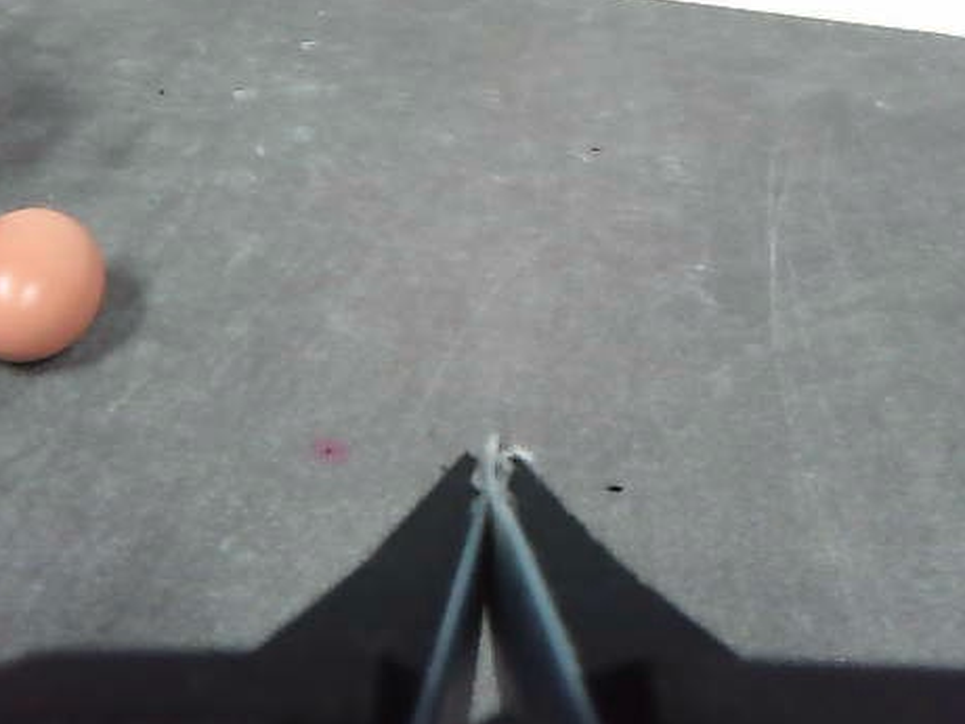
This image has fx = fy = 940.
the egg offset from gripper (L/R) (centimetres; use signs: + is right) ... -14.2
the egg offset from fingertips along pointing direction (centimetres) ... 15.4
